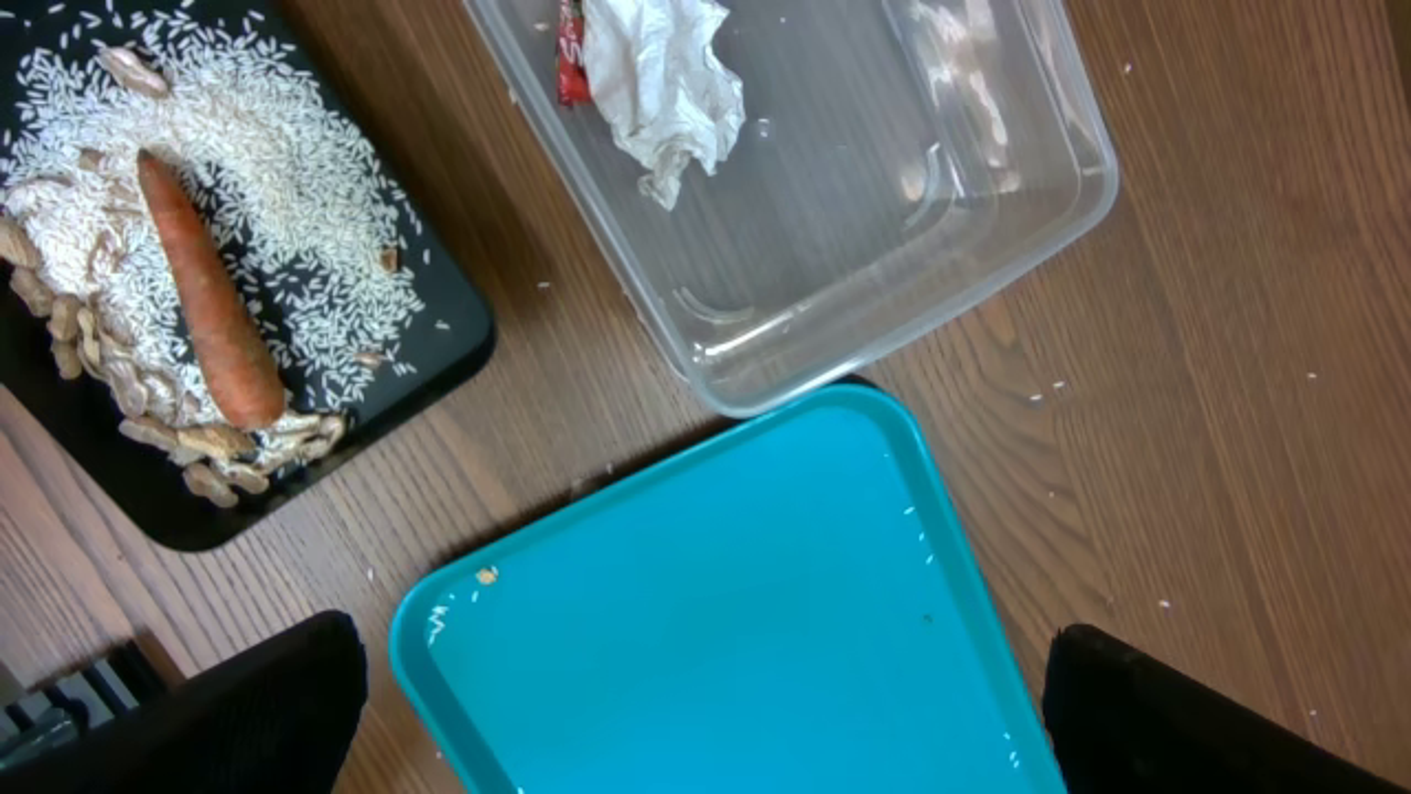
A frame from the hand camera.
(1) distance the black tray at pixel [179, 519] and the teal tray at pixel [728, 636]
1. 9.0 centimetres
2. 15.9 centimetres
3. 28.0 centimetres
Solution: 3. 28.0 centimetres
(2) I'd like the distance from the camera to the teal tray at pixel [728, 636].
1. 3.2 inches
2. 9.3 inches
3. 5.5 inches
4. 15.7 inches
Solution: 4. 15.7 inches
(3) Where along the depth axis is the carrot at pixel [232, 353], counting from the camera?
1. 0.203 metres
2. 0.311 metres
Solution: 2. 0.311 metres
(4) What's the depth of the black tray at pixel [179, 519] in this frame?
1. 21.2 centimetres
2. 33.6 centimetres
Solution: 2. 33.6 centimetres
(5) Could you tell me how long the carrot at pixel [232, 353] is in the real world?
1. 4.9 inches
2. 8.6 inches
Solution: 1. 4.9 inches
